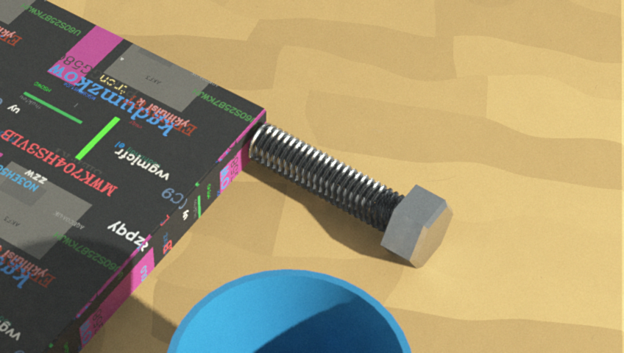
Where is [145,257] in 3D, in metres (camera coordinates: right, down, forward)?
(-0.072, 0.035, 0.651)

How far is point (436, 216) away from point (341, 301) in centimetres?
10.6

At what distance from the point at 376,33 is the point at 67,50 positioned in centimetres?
15.8

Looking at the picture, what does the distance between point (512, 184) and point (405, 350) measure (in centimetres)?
18.7

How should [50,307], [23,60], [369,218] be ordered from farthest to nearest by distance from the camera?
1. [23,60]
2. [369,218]
3. [50,307]

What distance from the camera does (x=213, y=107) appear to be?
2.283ft

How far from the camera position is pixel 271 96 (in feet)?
2.409

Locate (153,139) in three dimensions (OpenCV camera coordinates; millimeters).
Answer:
(-72, -17, 682)

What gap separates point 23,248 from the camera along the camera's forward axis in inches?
25.17

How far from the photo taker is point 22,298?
2.043ft

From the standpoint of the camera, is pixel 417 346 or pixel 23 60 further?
pixel 23 60

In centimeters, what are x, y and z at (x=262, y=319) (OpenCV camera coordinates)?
(-1.9, 5.4, 56.9)

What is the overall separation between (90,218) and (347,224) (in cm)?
11.8

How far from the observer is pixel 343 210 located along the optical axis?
0.675 m

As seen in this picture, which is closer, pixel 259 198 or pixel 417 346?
pixel 417 346

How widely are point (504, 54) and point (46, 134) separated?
236mm

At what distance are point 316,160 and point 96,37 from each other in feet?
0.428

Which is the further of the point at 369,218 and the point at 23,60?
the point at 23,60

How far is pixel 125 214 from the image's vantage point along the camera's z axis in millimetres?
653

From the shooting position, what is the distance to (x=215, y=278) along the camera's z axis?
26.07 inches

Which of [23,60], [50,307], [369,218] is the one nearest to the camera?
[50,307]

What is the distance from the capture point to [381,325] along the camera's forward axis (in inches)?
21.59

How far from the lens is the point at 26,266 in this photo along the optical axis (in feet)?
2.078
